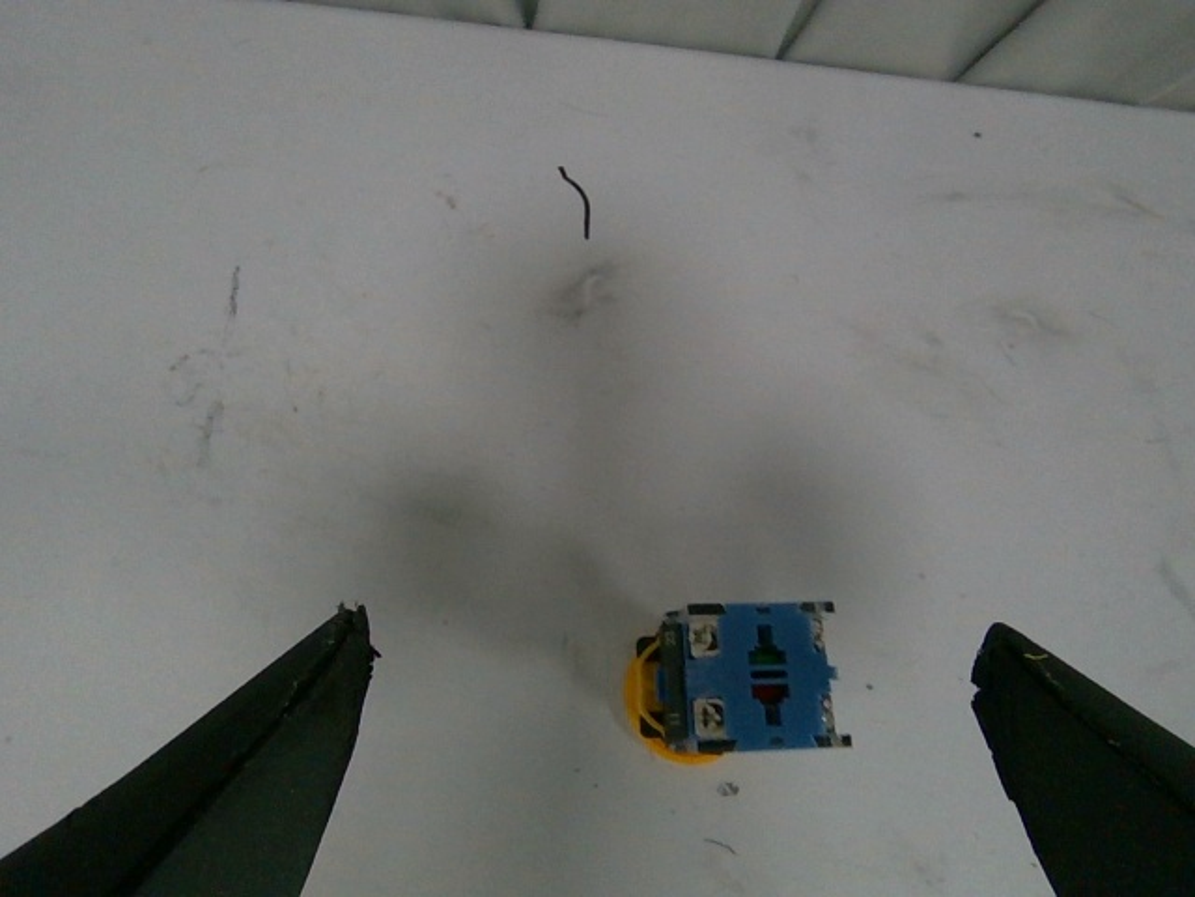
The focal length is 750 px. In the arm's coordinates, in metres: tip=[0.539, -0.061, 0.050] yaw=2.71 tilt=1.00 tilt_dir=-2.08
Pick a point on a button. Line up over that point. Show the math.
Button: pixel (747, 677)
Spot straight below the gripper: (568, 728)
Offset right in the picture ~ 0.029 m
Offset up in the picture ~ 0.002 m
Picture right, in the arm's axes = (cos(yaw), sin(yaw)) = (cos(2.71), sin(2.71)) = (-0.908, 0.418)
Picture up, in the arm's axes = (-sin(yaw), cos(yaw)) = (-0.418, -0.908)
Move = offset right * picture right + offset up * picture up = 0.029 * (-0.908, 0.418) + 0.002 * (-0.418, -0.908) = (-0.027, 0.010) m
New position = tip + move = (0.539, -0.061) + (-0.027, 0.010) = (0.512, -0.051) m
Distance to move = sqrt((-0.027)**2 + 0.010**2) = 0.029 m
Lined up already (within 0.02 m)? 0.029 >= 0.02, so no
